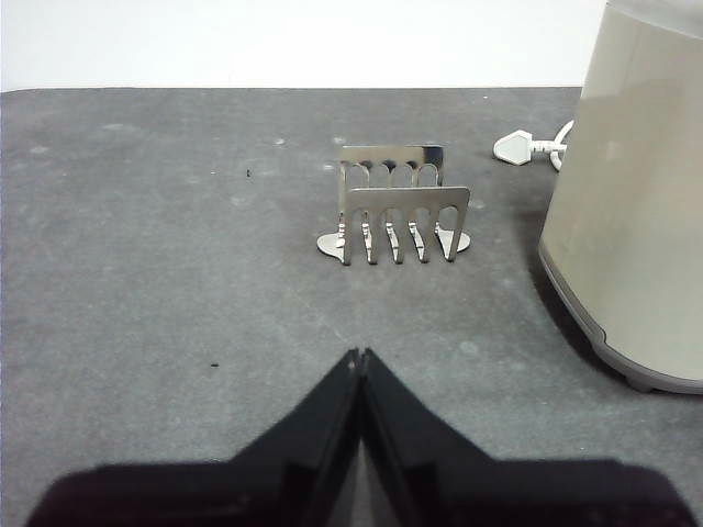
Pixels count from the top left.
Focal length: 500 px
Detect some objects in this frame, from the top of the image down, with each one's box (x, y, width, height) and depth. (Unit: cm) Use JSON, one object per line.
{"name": "beige kitchen appliance", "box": [539, 0, 164, 393], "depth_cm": 24.0}
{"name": "white power plug", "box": [493, 121, 80, 49], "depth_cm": 50.5}
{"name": "metal toast rack", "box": [317, 146, 153, 119], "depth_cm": 40.2}

